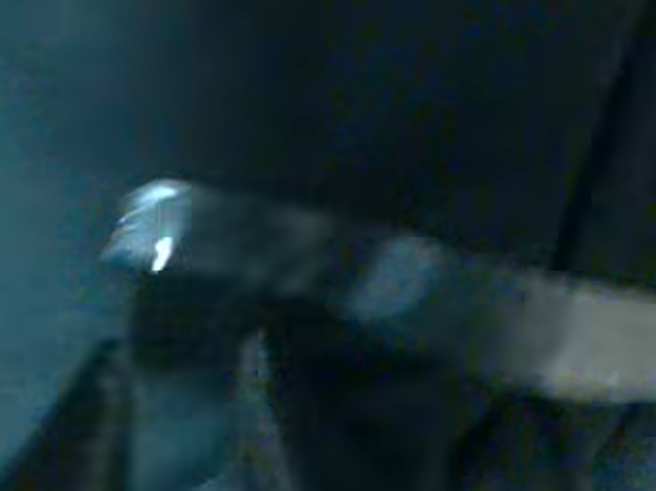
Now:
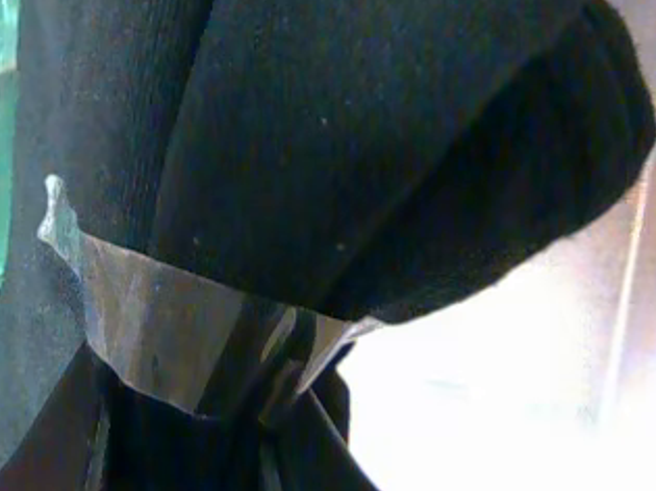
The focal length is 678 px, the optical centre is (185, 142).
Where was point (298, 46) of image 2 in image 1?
moved
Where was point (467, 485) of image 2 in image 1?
out of view
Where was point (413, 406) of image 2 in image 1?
out of view
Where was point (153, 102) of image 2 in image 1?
moved
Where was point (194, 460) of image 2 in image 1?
on the gripper
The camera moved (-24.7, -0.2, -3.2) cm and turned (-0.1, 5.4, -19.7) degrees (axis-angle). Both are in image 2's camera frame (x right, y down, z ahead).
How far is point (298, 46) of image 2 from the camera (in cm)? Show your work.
In image 1: it moved, so can't triangulate
Depth by eye ≈ 7.9 cm
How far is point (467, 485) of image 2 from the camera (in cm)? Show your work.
In image 1: out of view, so can't triangulate
Depth by eye ≈ 21.5 cm
